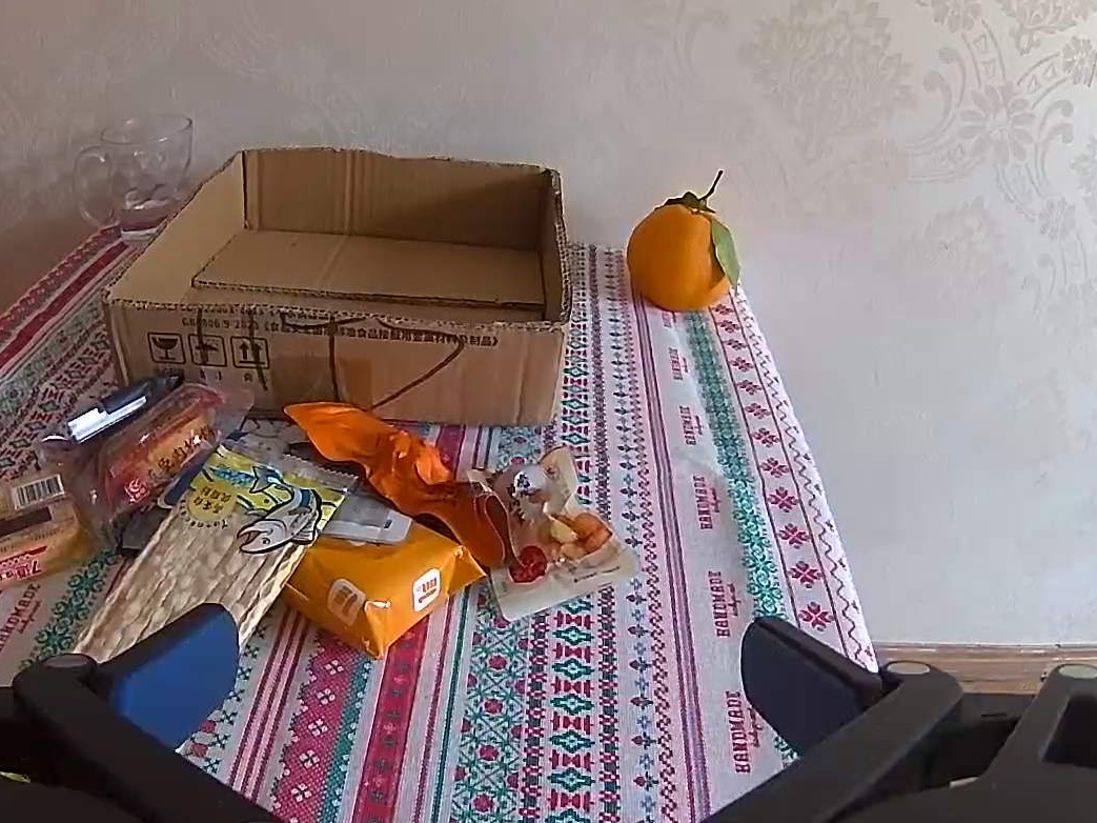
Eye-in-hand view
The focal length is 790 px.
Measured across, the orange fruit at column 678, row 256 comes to 80 millimeters.
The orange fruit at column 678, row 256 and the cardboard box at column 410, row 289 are 194 millimeters apart.
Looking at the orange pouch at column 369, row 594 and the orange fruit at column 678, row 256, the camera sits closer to the orange pouch.
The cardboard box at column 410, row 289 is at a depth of 539 millimeters.
